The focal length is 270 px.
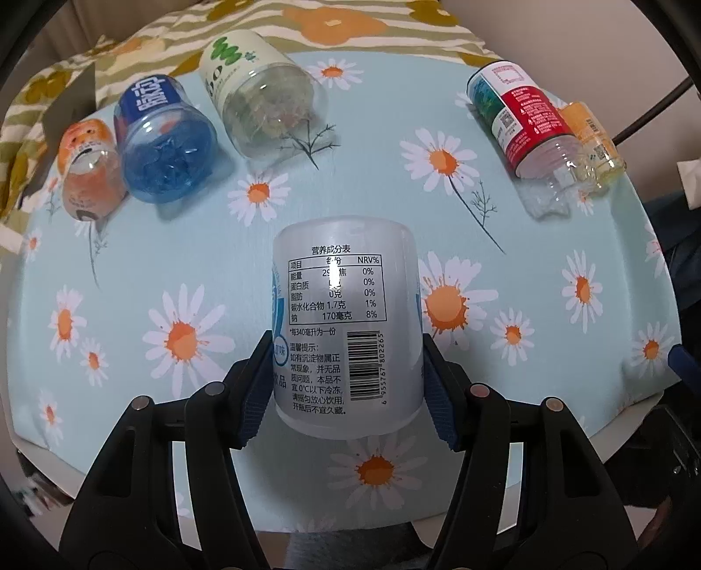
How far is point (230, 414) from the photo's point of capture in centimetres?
6.7

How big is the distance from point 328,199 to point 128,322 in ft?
0.510

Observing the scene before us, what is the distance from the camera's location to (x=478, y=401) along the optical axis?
6.9 centimetres

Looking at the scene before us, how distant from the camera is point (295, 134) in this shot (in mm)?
174

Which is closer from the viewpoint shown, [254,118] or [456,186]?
[254,118]

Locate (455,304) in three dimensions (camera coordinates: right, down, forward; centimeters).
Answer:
(6.2, 2.1, 14.9)

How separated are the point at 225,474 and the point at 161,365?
11.8cm

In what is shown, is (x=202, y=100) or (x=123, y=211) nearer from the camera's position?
(x=123, y=211)

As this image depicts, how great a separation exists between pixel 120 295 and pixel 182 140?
0.110 metres

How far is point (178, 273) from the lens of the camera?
0.465 ft

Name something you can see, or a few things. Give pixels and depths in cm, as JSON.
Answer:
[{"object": "frosted white cup", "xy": [346, 325], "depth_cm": 8.2}, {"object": "daisy-print table", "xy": [548, 351], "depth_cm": 14.3}]

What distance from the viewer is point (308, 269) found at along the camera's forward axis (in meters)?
0.088

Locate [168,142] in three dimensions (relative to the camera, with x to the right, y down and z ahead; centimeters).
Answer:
(-10.1, -7.1, 11.5)

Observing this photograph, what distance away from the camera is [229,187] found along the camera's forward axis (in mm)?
159

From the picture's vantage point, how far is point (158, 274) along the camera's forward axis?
0.461 feet

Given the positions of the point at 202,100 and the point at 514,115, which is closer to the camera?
the point at 514,115

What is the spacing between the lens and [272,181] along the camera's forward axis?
0.162 meters

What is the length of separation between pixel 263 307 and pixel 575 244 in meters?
0.244
